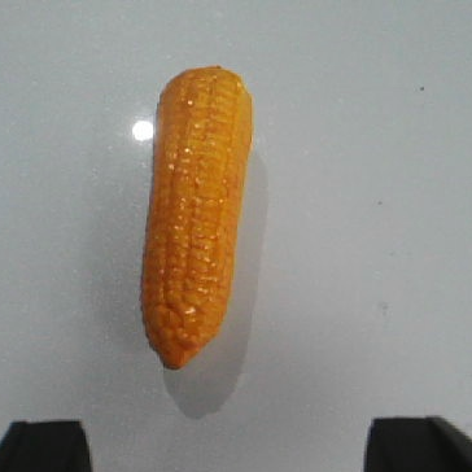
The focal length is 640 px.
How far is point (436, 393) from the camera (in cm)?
27.7
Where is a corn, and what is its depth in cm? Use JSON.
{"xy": [204, 113], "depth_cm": 27.4}
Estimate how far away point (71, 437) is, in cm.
10.3
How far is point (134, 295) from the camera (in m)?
0.298
